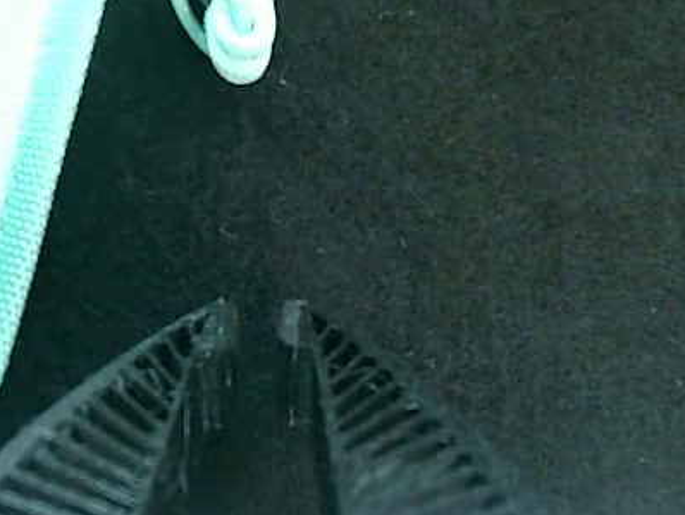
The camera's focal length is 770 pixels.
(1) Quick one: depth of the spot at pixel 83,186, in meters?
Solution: 0.153
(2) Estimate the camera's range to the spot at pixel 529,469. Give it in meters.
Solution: 0.154
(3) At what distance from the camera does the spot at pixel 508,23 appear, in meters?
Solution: 0.160
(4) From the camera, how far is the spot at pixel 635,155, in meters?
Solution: 0.160
